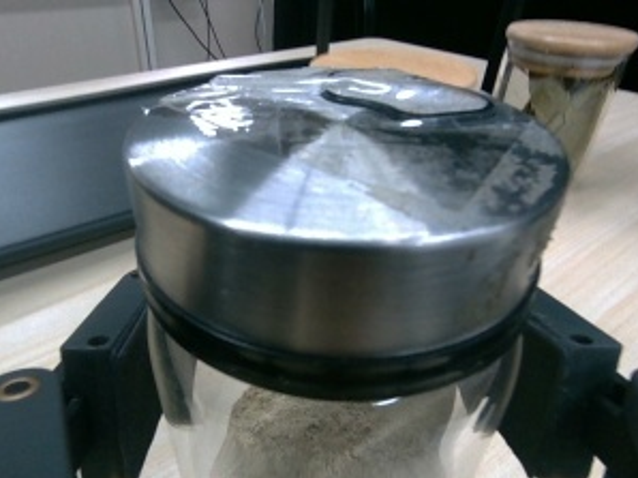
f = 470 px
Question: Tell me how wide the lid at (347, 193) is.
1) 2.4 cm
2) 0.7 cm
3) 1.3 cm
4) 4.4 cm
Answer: 4)

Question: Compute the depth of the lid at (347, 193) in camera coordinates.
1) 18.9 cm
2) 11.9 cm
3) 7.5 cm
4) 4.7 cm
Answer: 4)

